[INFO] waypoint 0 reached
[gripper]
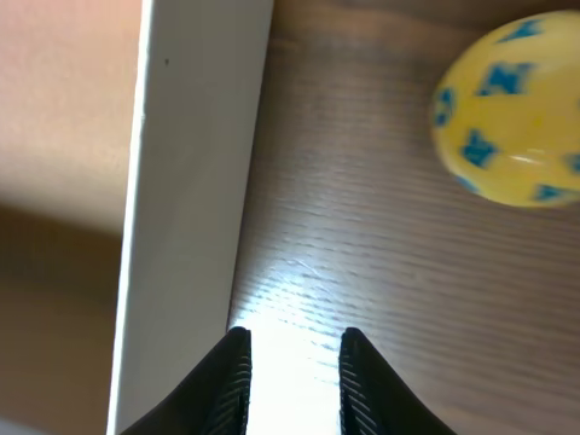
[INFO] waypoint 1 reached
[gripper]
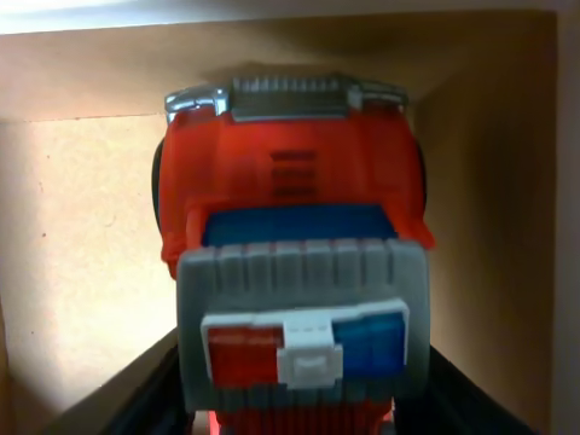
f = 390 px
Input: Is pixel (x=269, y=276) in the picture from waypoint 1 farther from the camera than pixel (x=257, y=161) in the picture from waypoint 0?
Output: No.
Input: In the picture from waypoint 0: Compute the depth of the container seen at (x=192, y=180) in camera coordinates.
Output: 13.9 cm.
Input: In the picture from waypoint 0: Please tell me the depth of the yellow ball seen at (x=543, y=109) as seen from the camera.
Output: 11.3 cm.
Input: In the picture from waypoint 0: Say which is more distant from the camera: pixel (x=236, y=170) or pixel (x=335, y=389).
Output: Pixel (x=335, y=389).
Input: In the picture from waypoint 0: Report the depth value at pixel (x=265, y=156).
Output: 19.8 cm.
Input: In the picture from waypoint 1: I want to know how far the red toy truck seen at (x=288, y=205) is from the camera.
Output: 7.5 cm.
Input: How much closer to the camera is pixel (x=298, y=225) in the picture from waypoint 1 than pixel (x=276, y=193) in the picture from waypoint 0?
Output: 13.0 cm.
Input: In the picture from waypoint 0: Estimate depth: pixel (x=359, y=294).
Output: 20.1 cm.
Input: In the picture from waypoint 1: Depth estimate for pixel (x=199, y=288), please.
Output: 6.2 cm.
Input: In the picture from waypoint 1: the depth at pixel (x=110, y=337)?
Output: 17.4 cm.
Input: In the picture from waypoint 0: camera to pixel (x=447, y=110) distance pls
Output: 13.5 cm.
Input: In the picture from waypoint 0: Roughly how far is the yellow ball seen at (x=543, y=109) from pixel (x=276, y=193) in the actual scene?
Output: 12.1 cm.
